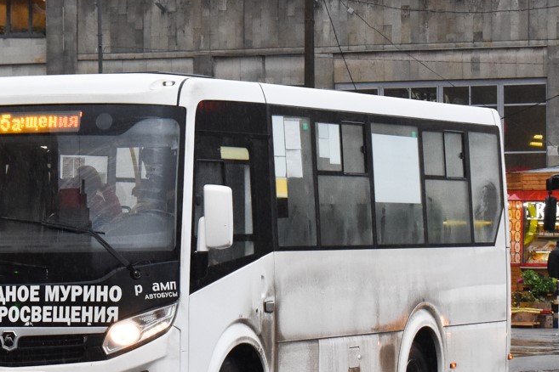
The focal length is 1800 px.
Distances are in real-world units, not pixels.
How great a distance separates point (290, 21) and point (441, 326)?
123ft

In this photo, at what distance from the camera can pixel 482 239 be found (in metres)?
16.7

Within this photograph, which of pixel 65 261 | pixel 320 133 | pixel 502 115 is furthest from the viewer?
pixel 502 115

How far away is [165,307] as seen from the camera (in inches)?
468

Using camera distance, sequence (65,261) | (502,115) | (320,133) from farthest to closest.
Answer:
1. (502,115)
2. (320,133)
3. (65,261)

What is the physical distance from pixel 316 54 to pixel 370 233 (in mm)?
38363

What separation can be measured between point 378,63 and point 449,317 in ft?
120

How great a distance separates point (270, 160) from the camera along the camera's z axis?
13279 mm

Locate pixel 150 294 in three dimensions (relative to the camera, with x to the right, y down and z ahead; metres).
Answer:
(-0.85, 0.72, 11.84)

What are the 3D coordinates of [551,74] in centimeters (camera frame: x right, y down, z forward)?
(752, -310, 5018)

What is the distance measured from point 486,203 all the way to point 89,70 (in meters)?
39.6

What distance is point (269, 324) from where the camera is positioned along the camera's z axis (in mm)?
13065

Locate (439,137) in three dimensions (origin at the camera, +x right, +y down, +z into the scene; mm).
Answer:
(1414, -434, 16005)

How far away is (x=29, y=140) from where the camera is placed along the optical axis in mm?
12315

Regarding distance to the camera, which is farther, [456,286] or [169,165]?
[456,286]

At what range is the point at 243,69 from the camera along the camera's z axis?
53.4 m

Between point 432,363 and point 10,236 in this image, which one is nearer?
point 10,236

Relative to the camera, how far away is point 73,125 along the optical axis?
12260mm

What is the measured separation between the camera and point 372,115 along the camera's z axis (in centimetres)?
1487

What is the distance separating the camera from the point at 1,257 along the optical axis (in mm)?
12042

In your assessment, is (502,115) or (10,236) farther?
(502,115)

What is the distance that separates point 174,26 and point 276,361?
135ft

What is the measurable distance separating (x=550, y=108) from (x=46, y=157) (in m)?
39.2
